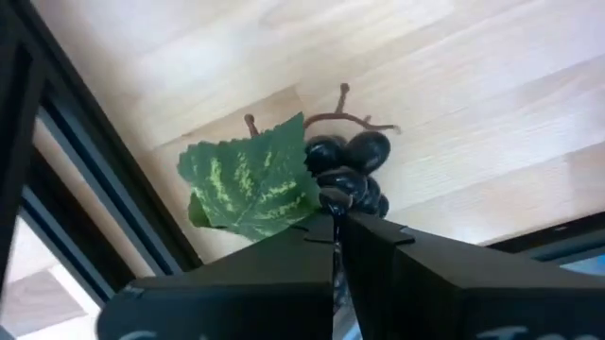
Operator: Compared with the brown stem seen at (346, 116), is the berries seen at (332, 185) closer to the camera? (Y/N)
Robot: Y
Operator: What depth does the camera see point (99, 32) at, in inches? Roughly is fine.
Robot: Roughly 5 inches
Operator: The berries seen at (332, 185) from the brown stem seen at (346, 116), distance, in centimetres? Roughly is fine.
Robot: Roughly 5 centimetres
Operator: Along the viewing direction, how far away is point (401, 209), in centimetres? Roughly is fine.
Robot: Roughly 17 centimetres
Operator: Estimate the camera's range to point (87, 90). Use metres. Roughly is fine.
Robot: Roughly 0.15 metres
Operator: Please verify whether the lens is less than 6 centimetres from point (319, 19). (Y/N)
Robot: N
